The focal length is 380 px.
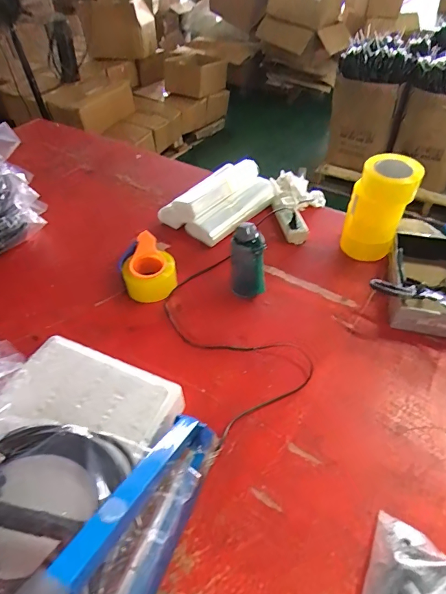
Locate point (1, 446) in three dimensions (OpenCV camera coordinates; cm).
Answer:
(-29.7, 20.1, 51.6)

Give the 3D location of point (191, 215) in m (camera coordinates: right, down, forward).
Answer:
(-0.075, -0.196, 0.918)

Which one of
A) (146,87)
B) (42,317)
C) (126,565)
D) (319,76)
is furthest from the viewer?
(319,76)

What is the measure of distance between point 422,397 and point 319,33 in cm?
234.5

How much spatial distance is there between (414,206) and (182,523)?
180.4 centimetres

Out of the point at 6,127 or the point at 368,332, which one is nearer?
the point at 368,332

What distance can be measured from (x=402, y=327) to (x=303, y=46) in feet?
7.097

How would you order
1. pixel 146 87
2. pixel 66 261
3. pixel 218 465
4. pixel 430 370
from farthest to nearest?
pixel 146 87
pixel 66 261
pixel 430 370
pixel 218 465

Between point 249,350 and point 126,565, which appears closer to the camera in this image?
point 126,565

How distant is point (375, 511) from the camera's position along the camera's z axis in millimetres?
564

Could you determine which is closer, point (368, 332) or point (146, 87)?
point (368, 332)

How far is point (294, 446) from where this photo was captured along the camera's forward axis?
632mm

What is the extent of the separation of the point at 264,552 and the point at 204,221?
679mm

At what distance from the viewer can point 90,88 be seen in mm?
1986

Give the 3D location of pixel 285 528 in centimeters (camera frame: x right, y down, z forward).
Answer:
(9.0, 33.3, 55.3)

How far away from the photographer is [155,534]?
0.485m

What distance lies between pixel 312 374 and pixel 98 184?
3.188 ft

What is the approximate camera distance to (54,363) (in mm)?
682

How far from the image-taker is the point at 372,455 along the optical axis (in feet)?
2.033

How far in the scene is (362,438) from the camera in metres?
0.638

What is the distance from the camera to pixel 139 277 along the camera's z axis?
2.664 ft

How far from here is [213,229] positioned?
3.075 feet

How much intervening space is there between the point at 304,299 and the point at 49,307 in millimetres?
561
